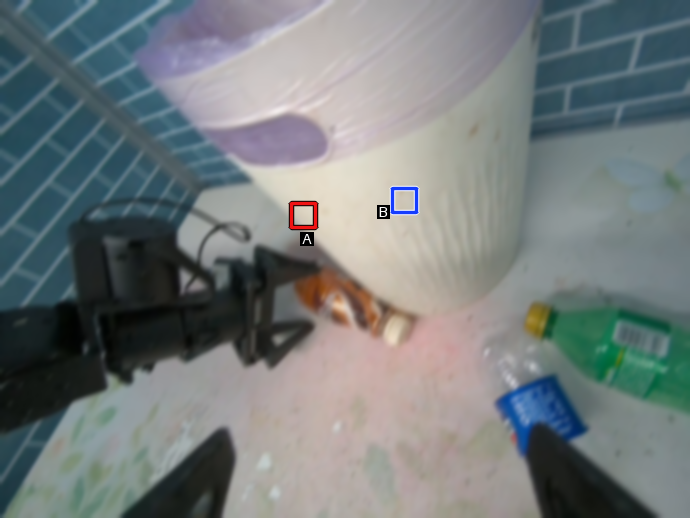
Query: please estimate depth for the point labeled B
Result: The camera is 190 mm from the point labeled B.
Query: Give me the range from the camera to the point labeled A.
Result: 229 mm, roughly.
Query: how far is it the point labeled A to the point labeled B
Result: About 79 mm.
